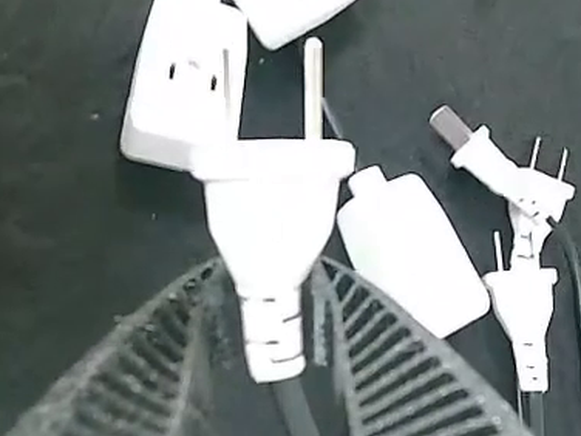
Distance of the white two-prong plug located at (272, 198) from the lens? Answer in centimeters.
10.5 cm
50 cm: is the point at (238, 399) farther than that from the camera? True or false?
False
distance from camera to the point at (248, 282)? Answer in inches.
4.4 in
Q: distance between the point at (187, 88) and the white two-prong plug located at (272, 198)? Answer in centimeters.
9.4 cm
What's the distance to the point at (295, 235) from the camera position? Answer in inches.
4.3 in
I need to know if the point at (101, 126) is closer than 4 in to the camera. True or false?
False
